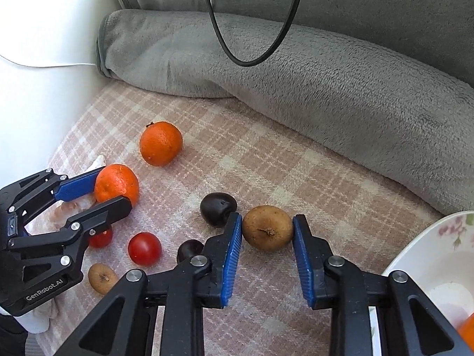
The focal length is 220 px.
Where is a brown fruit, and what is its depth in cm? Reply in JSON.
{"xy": [267, 227], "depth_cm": 11.0}
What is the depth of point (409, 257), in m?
0.087
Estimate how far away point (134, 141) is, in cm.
18.6
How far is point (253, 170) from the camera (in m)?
0.158
